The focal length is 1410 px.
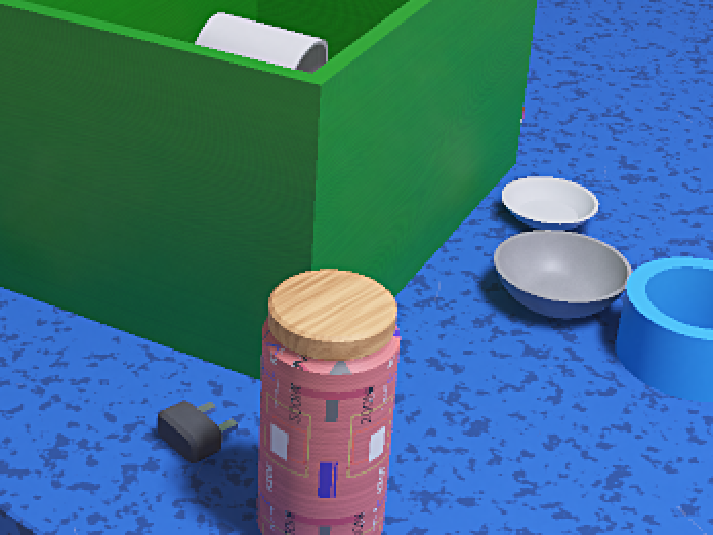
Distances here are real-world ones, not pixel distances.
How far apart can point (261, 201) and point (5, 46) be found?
0.654 feet

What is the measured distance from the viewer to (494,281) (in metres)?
1.042

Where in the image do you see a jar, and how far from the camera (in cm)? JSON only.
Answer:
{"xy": [326, 415], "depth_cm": 72.3}

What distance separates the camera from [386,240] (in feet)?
3.168

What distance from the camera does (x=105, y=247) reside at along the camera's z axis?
930 mm

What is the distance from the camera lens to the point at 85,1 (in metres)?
0.992

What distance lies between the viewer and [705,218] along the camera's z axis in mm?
1142

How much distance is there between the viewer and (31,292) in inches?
38.73

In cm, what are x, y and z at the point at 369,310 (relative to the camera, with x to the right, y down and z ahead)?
(0.7, 2.2, 72.4)

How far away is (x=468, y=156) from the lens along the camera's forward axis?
107.9 centimetres

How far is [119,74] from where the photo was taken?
85.7 centimetres

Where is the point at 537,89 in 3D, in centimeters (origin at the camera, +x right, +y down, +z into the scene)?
(17.0, -16.8, 133.6)

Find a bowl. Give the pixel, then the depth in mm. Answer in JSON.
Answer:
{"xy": [562, 273], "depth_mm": 1046}
